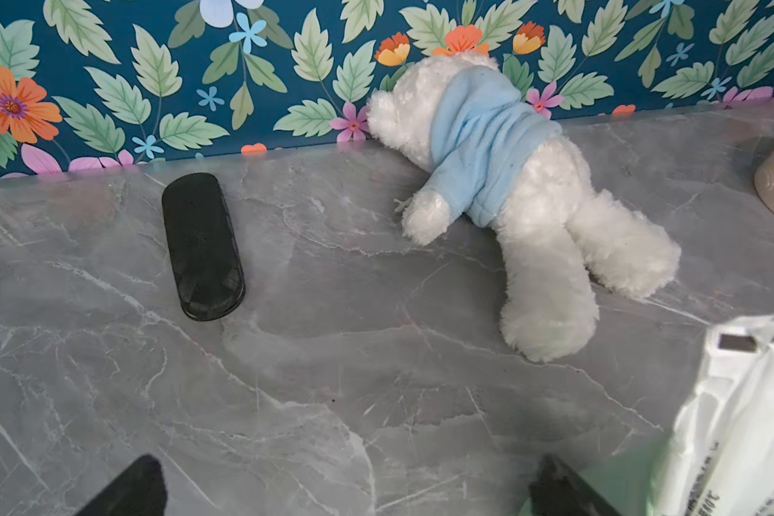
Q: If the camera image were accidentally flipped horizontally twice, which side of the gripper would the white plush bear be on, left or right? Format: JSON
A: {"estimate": "right"}
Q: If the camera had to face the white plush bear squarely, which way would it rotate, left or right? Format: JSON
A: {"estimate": "right"}
